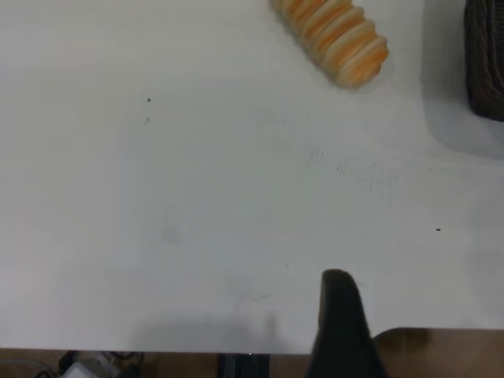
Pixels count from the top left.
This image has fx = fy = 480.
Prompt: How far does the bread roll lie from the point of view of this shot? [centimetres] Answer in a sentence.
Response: That's 44.9 cm.

